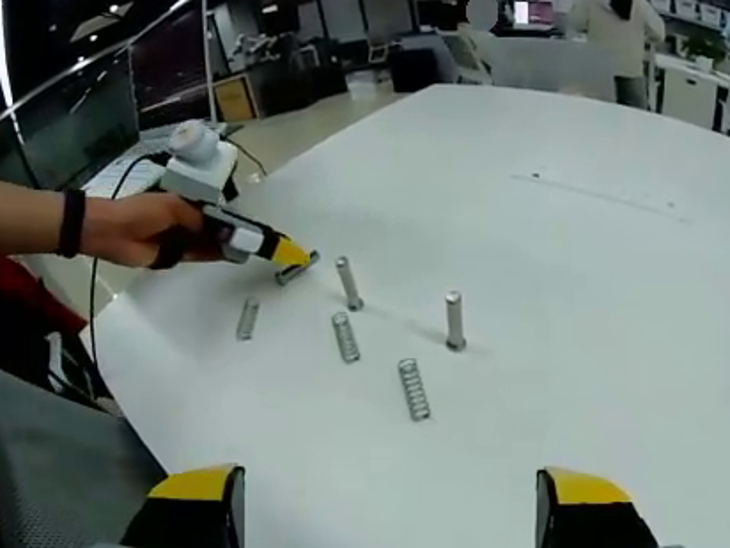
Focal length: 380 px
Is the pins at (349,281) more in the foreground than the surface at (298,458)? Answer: no
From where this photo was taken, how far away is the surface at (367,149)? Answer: I'd estimate 72 centimeters.
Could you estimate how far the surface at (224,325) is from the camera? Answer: 40 centimeters or so.
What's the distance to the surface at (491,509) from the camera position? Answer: I'd say 20 centimeters.
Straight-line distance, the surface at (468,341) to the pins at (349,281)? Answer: The distance is about 12 centimeters.
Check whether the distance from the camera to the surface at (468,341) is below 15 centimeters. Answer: no
